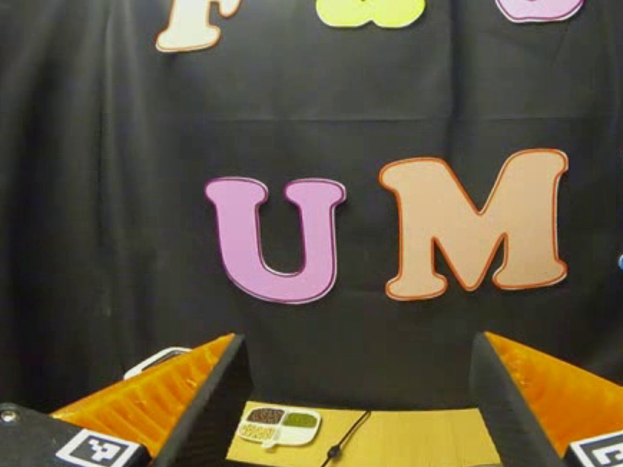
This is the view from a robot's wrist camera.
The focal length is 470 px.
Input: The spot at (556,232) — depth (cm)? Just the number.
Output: 74.4
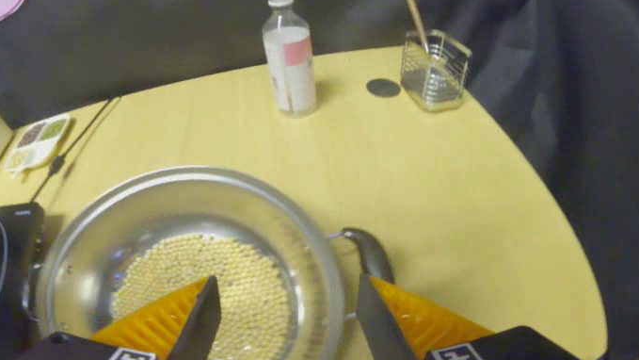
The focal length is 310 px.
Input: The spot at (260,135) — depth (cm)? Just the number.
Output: 39.4
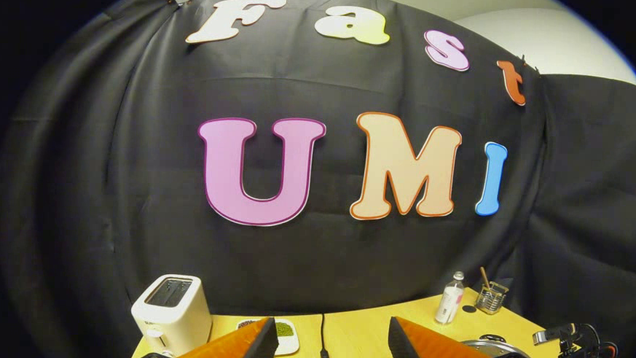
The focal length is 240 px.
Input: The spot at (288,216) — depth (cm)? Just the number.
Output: 53.7
